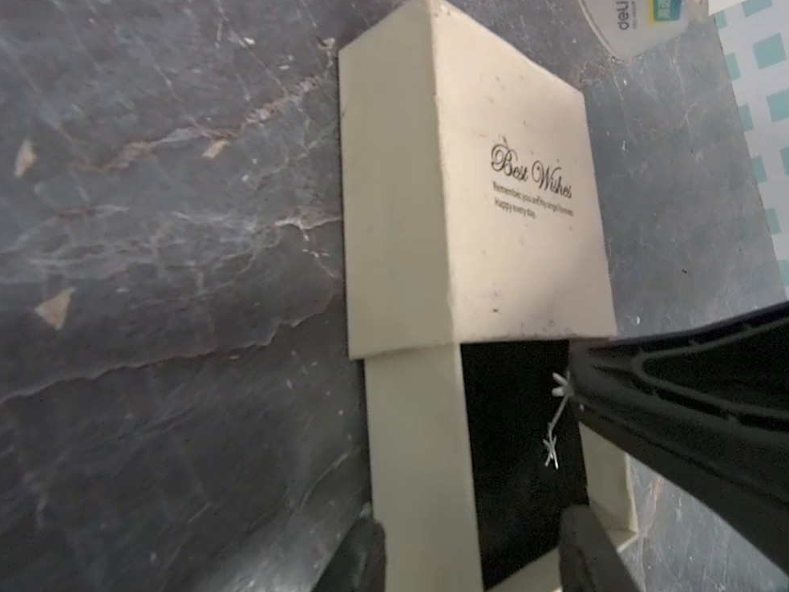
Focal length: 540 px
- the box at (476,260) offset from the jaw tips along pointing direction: 4.6 cm
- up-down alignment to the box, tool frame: up by 2.9 cm
